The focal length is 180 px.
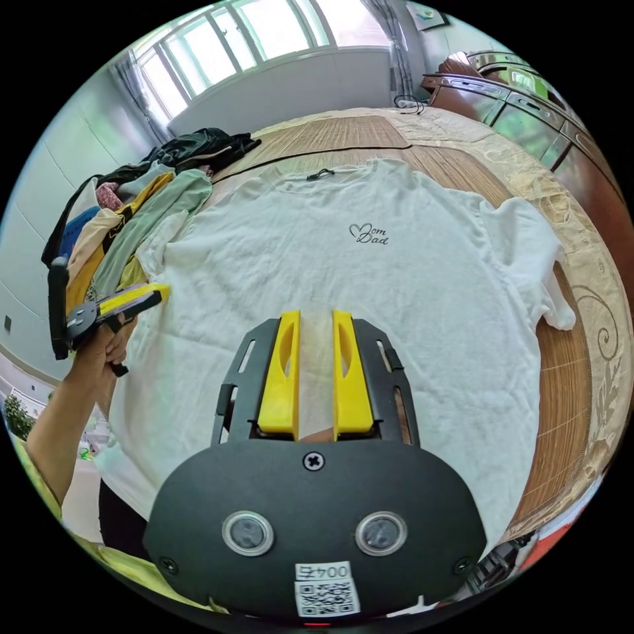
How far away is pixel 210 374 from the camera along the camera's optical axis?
18.7 centimetres

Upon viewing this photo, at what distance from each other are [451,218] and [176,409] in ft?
1.480

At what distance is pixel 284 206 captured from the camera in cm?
28.4

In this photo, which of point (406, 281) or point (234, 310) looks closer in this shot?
point (406, 281)

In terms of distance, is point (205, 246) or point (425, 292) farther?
point (205, 246)

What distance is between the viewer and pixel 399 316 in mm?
166

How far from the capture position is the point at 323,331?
17.8 cm

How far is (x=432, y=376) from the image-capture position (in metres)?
0.137

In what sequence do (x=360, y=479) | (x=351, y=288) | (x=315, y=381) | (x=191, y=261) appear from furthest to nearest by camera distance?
(x=191, y=261) > (x=351, y=288) > (x=315, y=381) > (x=360, y=479)

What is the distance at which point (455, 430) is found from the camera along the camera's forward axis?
11.3 centimetres

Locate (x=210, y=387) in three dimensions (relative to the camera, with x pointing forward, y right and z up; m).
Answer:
(0.181, -0.120, -0.075)

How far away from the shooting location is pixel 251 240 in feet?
0.867

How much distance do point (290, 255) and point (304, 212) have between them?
3.70 inches

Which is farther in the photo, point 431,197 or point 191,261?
point 191,261

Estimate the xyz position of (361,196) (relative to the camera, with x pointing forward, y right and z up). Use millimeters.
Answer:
(253, 74, 202)

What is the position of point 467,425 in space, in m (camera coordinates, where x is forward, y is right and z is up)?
(0.111, 0.131, -0.090)

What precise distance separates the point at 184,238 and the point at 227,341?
0.317 metres

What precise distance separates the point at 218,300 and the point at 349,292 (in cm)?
17.3

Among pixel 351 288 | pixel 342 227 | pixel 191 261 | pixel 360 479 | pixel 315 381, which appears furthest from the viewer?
pixel 191 261

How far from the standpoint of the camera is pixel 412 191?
235 mm

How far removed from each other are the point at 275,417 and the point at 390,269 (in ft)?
0.608

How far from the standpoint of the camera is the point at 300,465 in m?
0.043

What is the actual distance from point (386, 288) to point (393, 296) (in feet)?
0.038
